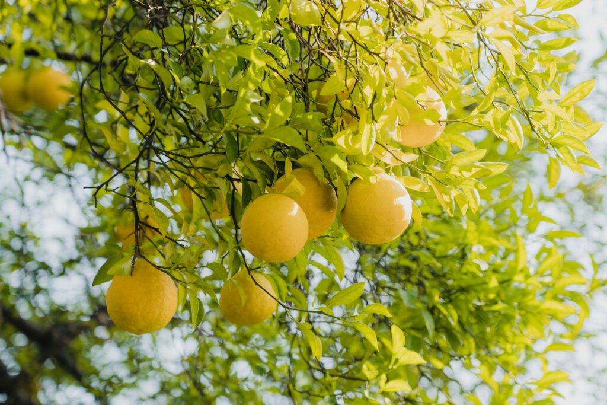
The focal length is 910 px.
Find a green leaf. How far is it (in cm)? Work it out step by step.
Location: (286, 136)
Edges: (267, 130), (306, 147)
Size in the image = √((306 − 267)² + (147 − 130)²) = 43 px
True size ≈ 5.7 cm
Distance from the camera = focal length × true size / size in the image = 910 × 5.7 / 43 = 120.6 cm
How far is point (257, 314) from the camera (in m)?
1.555
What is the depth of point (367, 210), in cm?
123.7
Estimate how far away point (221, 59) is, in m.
1.190
